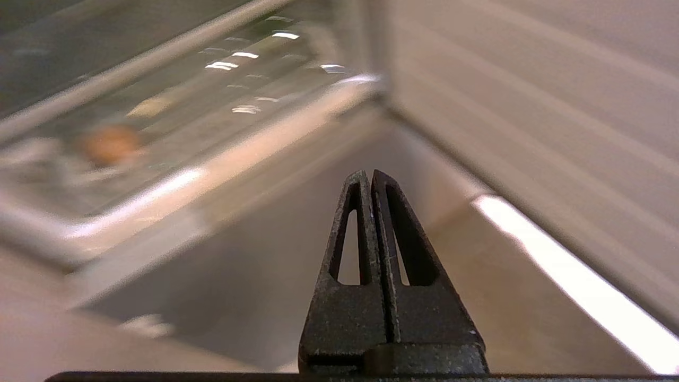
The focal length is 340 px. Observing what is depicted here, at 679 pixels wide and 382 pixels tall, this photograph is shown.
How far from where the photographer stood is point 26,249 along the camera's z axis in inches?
18.34

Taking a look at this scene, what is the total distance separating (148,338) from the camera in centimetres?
60.1

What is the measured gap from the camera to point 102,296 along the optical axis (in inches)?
19.35

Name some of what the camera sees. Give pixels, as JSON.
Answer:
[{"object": "drawer", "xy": [211, 96]}]

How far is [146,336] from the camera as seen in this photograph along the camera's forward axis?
1.948 feet
